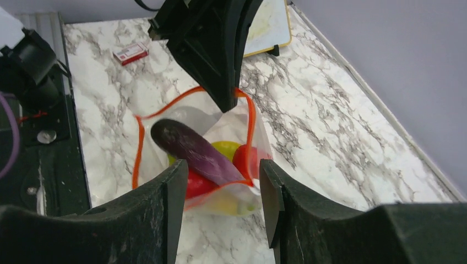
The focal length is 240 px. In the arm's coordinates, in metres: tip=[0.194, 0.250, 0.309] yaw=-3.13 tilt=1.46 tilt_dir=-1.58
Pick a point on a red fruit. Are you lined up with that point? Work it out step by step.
Red fruit: pixel (200, 185)
Where the gripper would land if it went straight down: (196, 241)
Error right in the image ≈ -0.009 m
Error up in the image ≈ 0.020 m
Image right, in the arm's axes = (cos(yaw), sin(yaw)) = (cos(-3.13), sin(-3.13)) = (-1.000, -0.012)
Image up, in the arm's axes = (-sin(yaw), cos(yaw)) = (0.012, -1.000)
Move = error right × image right + error up × image up = -0.009 × (-1.000, -0.012) + 0.020 × (0.012, -1.000) = (0.009, -0.020) m
Target = tip + move = (0.194, 0.250) + (0.009, -0.020) = (0.203, 0.230) m
Length of the move = √(0.009² + (-0.020)²) = 0.022 m
Lined up (within 0.02 m)? 0.022 ≥ 0.02, so no
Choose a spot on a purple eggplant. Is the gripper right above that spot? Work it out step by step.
Purple eggplant: pixel (179, 140)
Where the gripper would land if it went straight down: (196, 241)
Error right in the image ≈ -0.033 m
Error up in the image ≈ 0.057 m
Image right, in the arm's axes = (cos(yaw), sin(yaw)) = (cos(-3.13), sin(-3.13)) = (-1.000, -0.012)
Image up, in the arm's axes = (-sin(yaw), cos(yaw)) = (0.012, -1.000)
Move = error right × image right + error up × image up = -0.033 × (-1.000, -0.012) + 0.057 × (0.012, -1.000) = (0.034, -0.057) m
Target = tip + move = (0.194, 0.250) + (0.034, -0.057) = (0.228, 0.193) m
Length of the move = √(0.034² + (-0.057)²) = 0.066 m
Lined up (within 0.02 m)? 0.066 ≥ 0.02, so no
